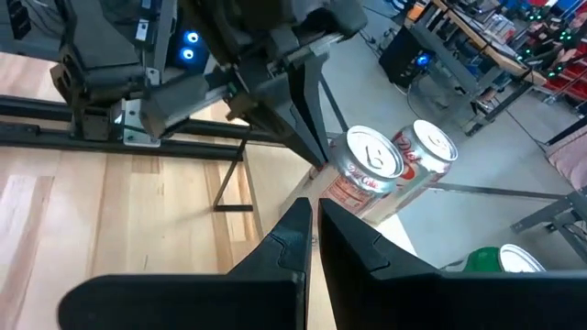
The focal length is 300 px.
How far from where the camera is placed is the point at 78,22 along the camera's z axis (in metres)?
0.327

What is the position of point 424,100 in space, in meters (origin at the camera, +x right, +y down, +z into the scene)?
(1.460, -0.672, 3.265)

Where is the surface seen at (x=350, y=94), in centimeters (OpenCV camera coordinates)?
(52.5, -58.9, 264.0)

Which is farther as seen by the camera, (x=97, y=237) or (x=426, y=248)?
(x=426, y=248)

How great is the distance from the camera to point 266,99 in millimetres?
193

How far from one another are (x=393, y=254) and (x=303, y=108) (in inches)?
6.52

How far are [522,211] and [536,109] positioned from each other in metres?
2.967

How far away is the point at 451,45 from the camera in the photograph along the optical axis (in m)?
3.242

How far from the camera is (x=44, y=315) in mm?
294

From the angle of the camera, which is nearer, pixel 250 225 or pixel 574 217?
pixel 250 225

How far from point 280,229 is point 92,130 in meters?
0.425

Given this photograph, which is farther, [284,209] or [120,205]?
[120,205]

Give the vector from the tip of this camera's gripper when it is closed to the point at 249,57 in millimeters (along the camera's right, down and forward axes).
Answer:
(-37, -85, 82)

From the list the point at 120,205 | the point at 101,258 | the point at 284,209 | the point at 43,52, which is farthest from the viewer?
the point at 43,52

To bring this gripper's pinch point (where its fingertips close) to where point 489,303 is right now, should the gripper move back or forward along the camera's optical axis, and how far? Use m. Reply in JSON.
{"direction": "back", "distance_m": 0.074}

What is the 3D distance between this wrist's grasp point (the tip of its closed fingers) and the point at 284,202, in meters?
0.218

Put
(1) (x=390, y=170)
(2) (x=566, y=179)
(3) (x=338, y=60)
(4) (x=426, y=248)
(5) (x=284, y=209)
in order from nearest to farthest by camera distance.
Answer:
(1) (x=390, y=170), (5) (x=284, y=209), (4) (x=426, y=248), (3) (x=338, y=60), (2) (x=566, y=179)

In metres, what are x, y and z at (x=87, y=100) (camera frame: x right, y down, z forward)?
(-0.248, -0.074, 0.358)

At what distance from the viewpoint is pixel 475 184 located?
258.3 centimetres

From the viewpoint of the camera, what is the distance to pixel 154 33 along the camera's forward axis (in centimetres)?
153.4

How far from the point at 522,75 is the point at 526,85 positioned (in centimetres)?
27.8

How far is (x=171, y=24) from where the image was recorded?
1314mm

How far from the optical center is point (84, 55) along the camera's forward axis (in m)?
0.327

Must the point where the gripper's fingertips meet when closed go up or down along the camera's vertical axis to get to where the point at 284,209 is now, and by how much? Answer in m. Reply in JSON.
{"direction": "down", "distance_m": 0.033}

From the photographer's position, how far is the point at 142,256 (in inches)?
14.41

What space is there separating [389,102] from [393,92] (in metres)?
0.273

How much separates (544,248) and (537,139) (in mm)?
2100
